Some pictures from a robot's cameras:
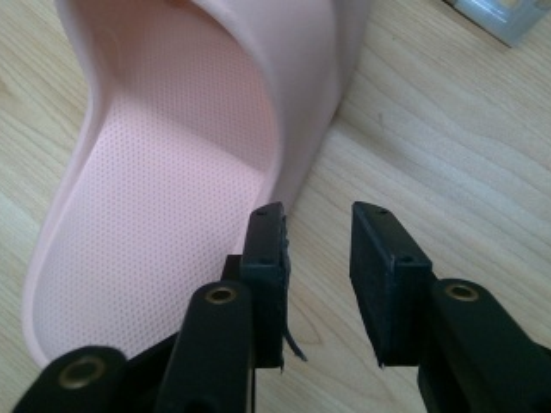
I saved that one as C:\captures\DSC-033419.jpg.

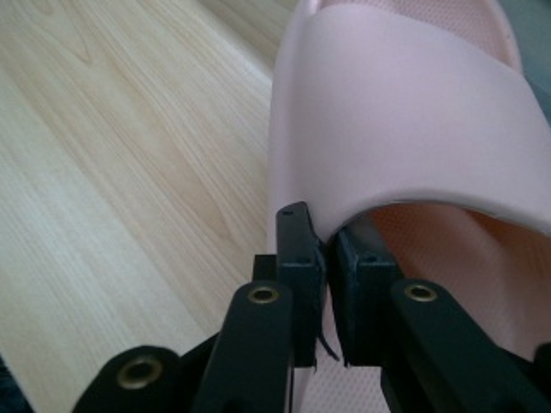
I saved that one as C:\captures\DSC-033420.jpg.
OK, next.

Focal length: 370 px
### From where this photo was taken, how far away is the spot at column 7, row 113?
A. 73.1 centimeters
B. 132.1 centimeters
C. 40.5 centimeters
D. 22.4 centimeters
D

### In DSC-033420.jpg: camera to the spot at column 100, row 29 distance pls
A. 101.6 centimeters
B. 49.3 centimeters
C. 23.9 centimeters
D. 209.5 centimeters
C

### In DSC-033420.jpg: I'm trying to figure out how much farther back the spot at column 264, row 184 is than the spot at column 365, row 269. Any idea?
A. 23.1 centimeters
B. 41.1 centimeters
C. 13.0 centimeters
C

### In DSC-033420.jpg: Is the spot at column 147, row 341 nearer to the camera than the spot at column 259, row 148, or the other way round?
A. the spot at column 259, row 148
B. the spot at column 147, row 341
B

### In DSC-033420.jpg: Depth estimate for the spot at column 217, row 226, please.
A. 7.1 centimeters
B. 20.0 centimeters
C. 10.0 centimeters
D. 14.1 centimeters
B

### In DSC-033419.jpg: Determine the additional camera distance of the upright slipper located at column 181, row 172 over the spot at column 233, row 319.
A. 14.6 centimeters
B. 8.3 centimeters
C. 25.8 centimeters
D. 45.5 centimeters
B

